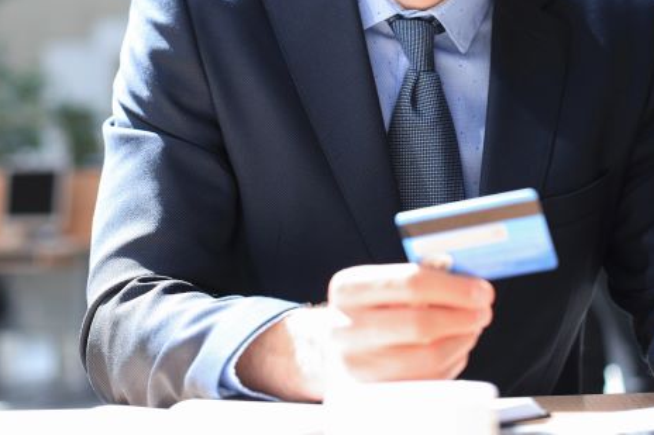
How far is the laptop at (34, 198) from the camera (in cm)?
768.8
